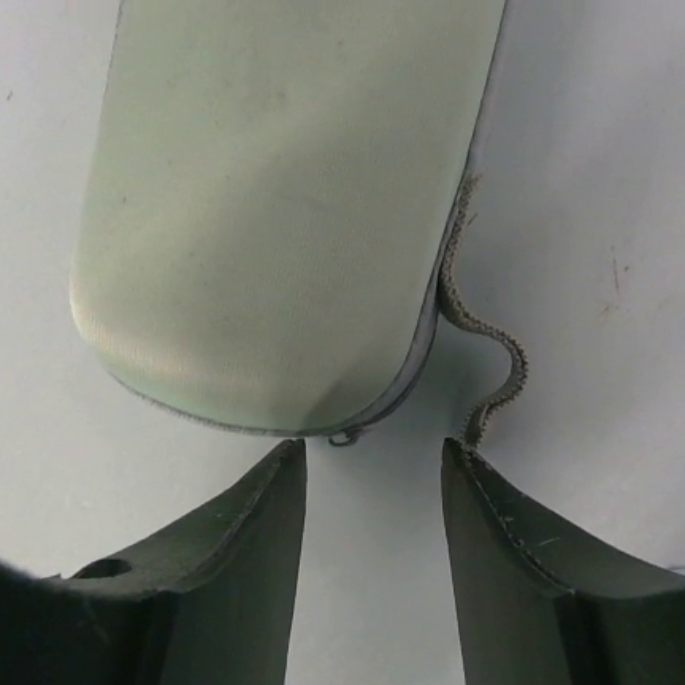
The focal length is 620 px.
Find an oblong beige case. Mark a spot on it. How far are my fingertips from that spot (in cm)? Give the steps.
Where the fingertips would meet: at (371, 455), depth: about 14.9 cm
Oblong beige case: at (286, 151), depth: about 11.2 cm
Ahead = object depth - fingertip depth = 11.2 - 14.9 = -3.7 cm
Right of the fingertips: about -1.5 cm
Down from the fingertips: about -5.9 cm
Straight-line distance = sqrt(ahead^2 + right^2 + down^2) = sqrt((-3.7)^2 + (-1.5)^2 + (-5.9)^2) = 7.1 cm
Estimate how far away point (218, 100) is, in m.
0.113
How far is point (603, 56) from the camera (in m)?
0.154
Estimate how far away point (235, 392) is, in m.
0.116
